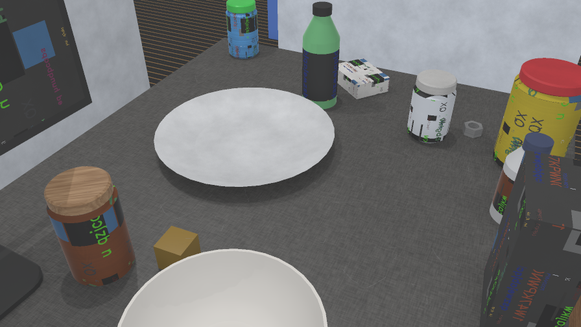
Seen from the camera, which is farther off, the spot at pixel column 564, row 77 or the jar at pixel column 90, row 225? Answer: the spot at pixel column 564, row 77
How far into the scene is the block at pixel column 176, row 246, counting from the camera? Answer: around 53.1 cm
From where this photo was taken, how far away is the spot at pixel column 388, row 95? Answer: around 86.4 cm
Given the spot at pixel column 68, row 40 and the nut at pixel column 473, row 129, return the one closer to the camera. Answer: the spot at pixel column 68, row 40
